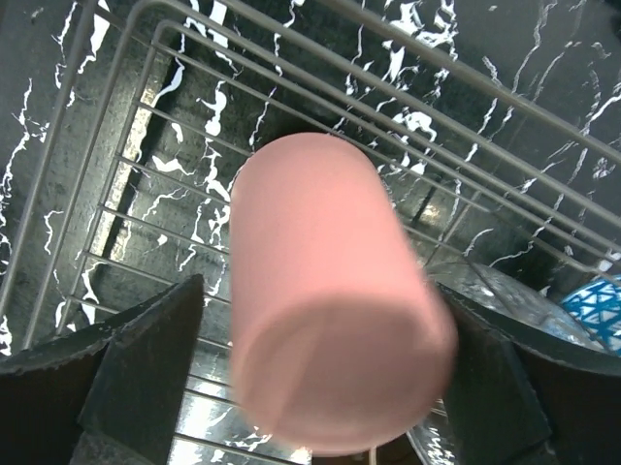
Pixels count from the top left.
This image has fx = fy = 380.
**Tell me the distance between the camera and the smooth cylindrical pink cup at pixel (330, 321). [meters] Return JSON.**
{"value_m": 0.090}

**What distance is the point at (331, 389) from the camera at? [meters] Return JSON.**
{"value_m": 0.098}

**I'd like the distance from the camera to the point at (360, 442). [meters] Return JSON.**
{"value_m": 0.107}

